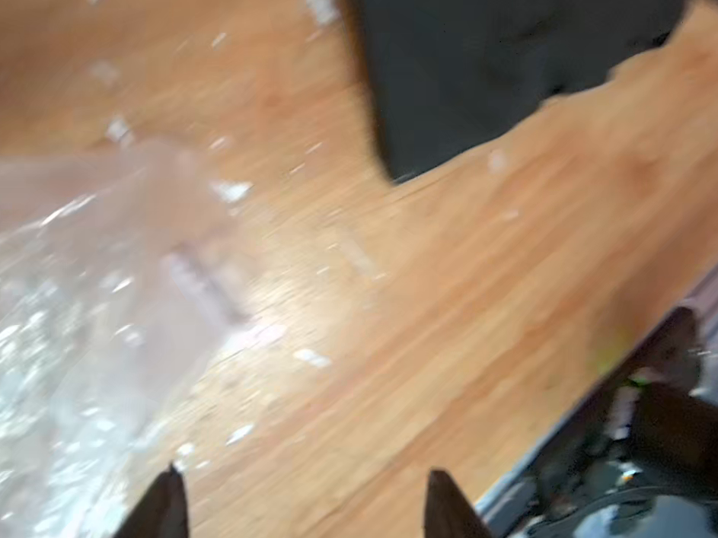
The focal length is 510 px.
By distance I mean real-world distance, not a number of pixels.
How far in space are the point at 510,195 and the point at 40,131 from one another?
0.253 metres

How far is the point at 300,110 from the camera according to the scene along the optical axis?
0.225 meters

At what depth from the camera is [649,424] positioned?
39.7cm

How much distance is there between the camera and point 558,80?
30.8 cm

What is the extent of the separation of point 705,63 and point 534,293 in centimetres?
23.7

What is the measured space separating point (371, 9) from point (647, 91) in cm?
25.1

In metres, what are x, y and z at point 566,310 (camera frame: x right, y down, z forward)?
(0.137, 0.024, 0.370)

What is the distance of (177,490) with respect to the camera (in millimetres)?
88

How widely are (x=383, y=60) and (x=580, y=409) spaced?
285mm

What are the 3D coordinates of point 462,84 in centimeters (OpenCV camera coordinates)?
(5.2, -9.1, 26.4)

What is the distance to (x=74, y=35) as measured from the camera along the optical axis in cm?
16.6

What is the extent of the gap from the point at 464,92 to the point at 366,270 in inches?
3.95

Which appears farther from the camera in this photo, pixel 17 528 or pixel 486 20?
pixel 486 20

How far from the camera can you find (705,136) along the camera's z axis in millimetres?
437

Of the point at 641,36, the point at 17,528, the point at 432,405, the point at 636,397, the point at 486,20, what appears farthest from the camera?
the point at 636,397

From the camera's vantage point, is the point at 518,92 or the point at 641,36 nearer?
the point at 518,92

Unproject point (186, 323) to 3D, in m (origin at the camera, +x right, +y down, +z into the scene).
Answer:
(-0.074, 0.021, 0.214)

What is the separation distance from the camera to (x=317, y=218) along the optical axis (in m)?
0.242

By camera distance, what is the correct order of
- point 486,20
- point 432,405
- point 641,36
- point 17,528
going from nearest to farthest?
1. point 17,528
2. point 486,20
3. point 432,405
4. point 641,36

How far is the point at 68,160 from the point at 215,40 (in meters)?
0.073

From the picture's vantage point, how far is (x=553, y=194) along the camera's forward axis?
341 millimetres

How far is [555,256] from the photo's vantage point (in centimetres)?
35.3

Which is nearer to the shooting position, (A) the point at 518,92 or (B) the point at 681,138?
(A) the point at 518,92
